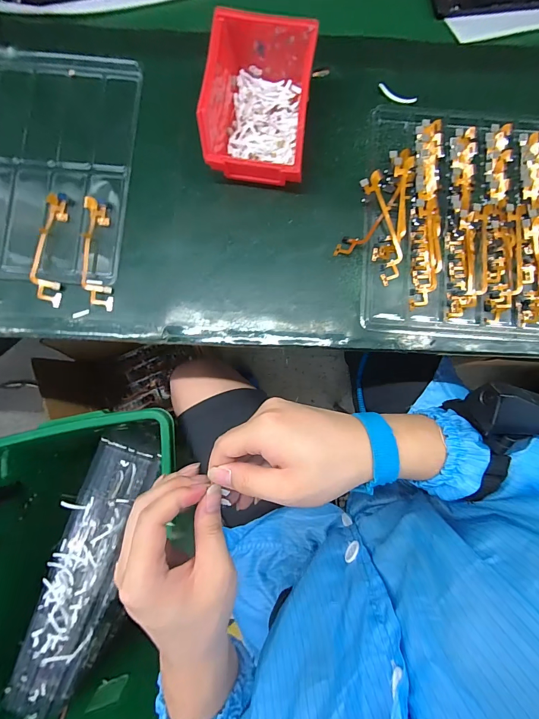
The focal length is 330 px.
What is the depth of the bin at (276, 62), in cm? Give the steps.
Endpoints: (265, 14), (245, 182)
Physical span ≈ 18.6 cm
Span in the image = √((265 − 245)² + (182 − 14)²) = 169 px
Depth = focal length × physical span / span in the image = 330 × 18.6 / 169 = 36.3 cm
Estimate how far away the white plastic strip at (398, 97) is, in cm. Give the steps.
Endpoints: (377, 85), (416, 102)
Physical span ≈ 5.2 cm
Span in the image = √((416 − 377)² + (102 − 85)²) = 43 px
Depth = focal length × physical span / span in the image = 330 × 5.2 / 43 = 39.9 cm
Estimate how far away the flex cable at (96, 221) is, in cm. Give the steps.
Endpoints: (94, 197), (97, 306)
Physical span ≈ 12.2 cm
Span in the image = √((97 − 94)² + (306 − 197)²) = 109 px
Depth = focal length × physical span / span in the image = 330 × 12.2 / 109 = 36.9 cm
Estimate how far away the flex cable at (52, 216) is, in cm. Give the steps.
Endpoints: (54, 193), (44, 301)
Physical span ≈ 12.1 cm
Span in the image = √((54 − 44)² + (301 − 193)²) = 108 px
Depth = focal length × physical span / span in the image = 330 × 12.1 / 108 = 37.0 cm
